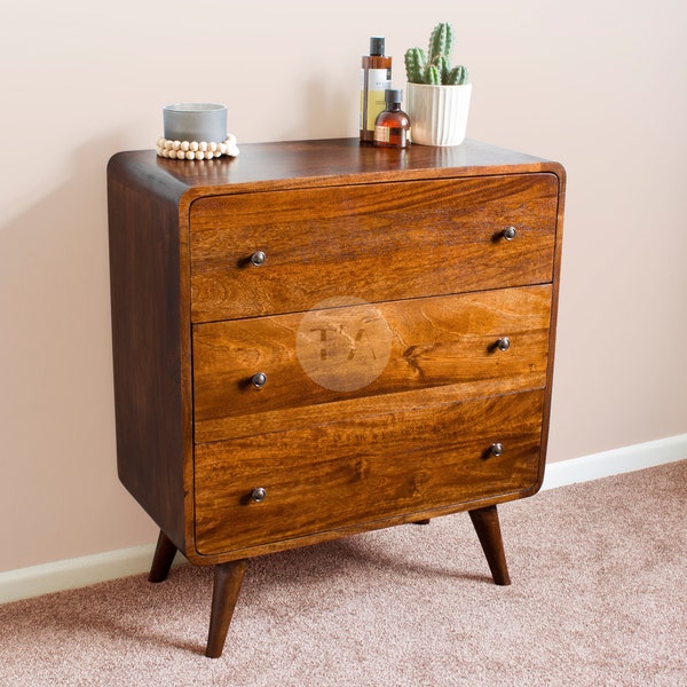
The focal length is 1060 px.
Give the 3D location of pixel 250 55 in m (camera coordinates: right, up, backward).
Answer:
(-0.17, 0.53, -1.95)

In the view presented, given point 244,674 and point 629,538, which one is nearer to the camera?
point 244,674

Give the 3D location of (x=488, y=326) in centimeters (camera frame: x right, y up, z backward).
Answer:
(26, 3, -189)

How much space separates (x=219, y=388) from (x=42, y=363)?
1.43ft

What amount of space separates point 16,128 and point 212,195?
0.45 metres

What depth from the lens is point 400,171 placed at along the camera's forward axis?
5.63 feet

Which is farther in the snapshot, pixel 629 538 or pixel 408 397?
pixel 629 538

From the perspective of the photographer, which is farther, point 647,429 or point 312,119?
point 647,429

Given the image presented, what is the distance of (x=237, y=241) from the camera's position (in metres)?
1.61

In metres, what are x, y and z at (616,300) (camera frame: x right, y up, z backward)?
(0.66, 0.10, -2.54)

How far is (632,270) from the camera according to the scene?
2539mm

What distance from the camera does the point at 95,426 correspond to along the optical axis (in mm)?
2006

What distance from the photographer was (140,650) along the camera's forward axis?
185 centimetres

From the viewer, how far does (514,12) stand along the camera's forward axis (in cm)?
220

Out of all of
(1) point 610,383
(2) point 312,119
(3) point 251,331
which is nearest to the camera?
(3) point 251,331

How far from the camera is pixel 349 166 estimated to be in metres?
1.75

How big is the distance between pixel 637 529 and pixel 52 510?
1258 millimetres

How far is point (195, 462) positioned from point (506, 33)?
45.0 inches

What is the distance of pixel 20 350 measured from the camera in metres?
1.90

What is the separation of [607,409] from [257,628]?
1.12 metres

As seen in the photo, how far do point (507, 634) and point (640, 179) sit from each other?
1139 mm

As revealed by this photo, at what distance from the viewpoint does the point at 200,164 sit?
5.65 ft

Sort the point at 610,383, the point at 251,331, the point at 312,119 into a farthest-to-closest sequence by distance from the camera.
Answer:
the point at 610,383, the point at 312,119, the point at 251,331
